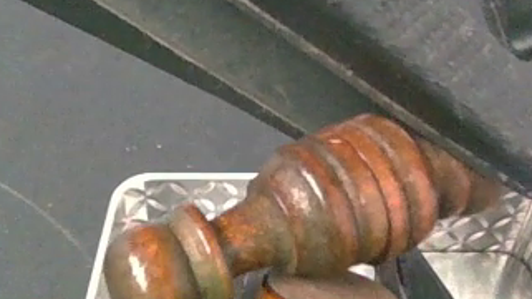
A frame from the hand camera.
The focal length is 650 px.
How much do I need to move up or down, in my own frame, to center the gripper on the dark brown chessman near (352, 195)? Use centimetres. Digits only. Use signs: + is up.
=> 3
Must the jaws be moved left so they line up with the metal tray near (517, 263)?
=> No
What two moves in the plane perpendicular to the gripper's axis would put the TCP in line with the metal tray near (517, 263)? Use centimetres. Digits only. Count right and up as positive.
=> 9, -13
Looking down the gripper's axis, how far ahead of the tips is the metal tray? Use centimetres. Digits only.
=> 14
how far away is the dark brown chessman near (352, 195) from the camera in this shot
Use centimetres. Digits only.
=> 7
